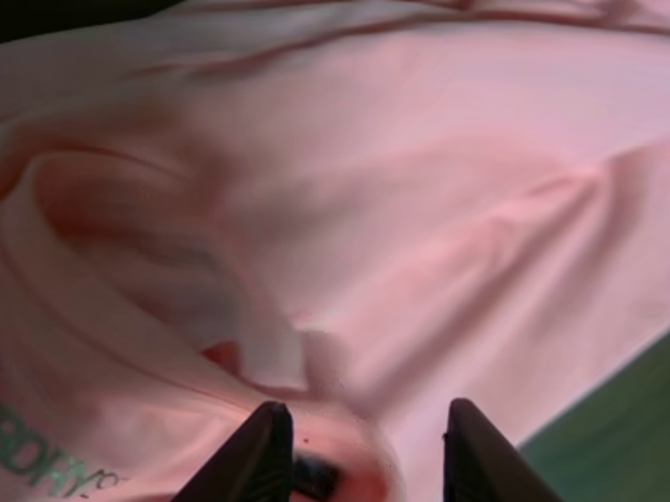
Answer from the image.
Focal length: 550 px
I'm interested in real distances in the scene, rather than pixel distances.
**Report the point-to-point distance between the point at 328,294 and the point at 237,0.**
94 mm.

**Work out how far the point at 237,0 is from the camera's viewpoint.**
164 mm.

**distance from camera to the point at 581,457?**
211 mm.

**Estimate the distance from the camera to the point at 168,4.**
160 mm.

